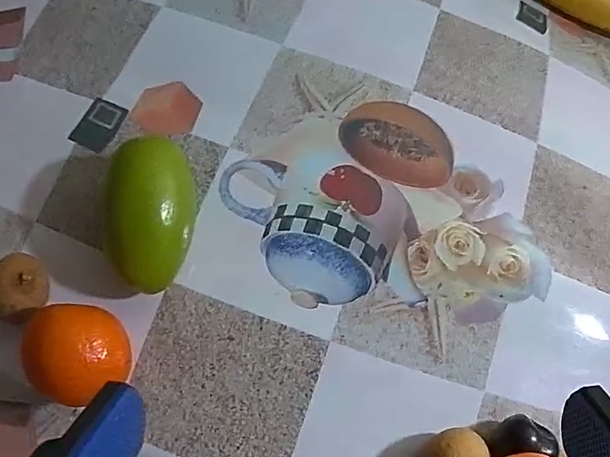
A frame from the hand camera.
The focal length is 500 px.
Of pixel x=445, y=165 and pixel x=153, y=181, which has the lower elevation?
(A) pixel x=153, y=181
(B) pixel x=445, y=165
B
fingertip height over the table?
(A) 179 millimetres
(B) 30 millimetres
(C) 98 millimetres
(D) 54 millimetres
D
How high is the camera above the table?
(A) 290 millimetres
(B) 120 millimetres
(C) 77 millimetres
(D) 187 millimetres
D
